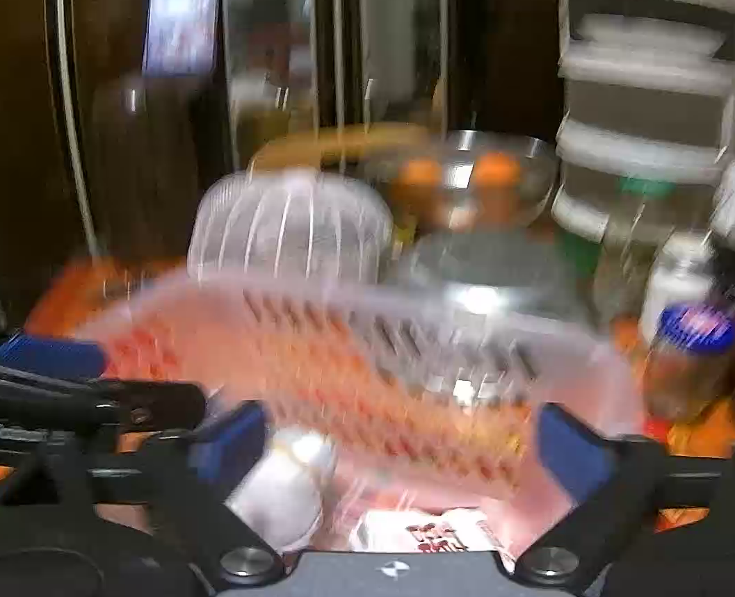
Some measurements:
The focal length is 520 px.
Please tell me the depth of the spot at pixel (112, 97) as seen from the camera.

60.2 cm.

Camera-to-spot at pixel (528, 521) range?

28.3 cm.

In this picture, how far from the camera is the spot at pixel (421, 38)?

115.5 cm.

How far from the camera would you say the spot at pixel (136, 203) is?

65.2 cm.

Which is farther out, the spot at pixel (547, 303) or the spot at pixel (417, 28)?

The spot at pixel (417, 28).

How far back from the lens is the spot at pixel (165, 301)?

32.4 cm.

